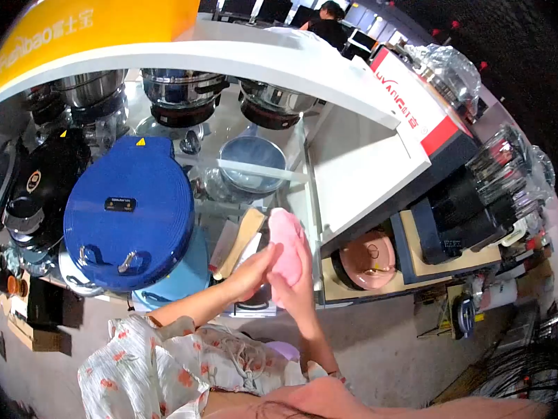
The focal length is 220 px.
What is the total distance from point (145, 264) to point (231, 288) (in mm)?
186

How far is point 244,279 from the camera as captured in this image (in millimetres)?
330

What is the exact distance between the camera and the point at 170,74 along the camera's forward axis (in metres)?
0.48

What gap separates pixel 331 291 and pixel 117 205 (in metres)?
0.89

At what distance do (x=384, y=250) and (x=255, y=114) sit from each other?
82.1cm

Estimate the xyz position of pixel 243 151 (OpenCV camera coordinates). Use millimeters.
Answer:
(-172, -282, 1005)

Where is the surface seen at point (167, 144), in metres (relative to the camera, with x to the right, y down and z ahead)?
(-0.290, -0.172, 0.489)

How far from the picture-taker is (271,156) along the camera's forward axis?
1.03 m

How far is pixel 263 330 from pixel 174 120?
1237 millimetres

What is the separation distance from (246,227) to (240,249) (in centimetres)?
6.3

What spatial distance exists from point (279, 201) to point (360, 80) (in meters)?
0.79

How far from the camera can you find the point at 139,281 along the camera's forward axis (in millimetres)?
346

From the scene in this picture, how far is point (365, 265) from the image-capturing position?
849mm

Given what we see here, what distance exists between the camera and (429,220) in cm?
47.3

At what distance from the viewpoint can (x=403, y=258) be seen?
1.616 ft

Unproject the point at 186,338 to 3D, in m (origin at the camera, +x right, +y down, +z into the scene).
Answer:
(-0.108, 0.146, 0.196)

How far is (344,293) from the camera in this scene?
3.032ft

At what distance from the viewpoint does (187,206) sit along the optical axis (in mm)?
439
